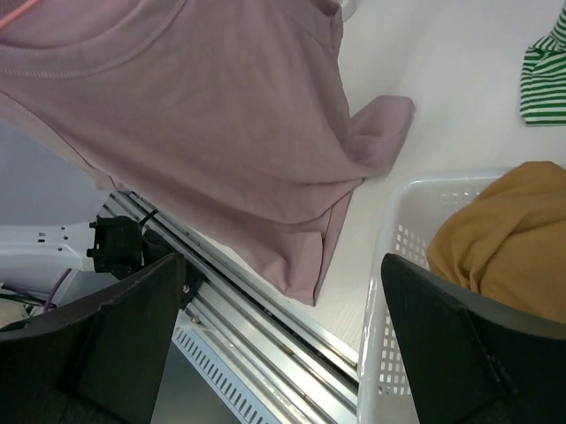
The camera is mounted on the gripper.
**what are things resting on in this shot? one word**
table

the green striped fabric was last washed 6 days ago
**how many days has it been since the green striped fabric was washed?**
6 days

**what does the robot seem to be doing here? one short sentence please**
it seems to be handling clothes, maybe folding them or sorting them into a basket.

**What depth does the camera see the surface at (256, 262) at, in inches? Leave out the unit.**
19.3

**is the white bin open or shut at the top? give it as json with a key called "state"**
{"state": "open"}

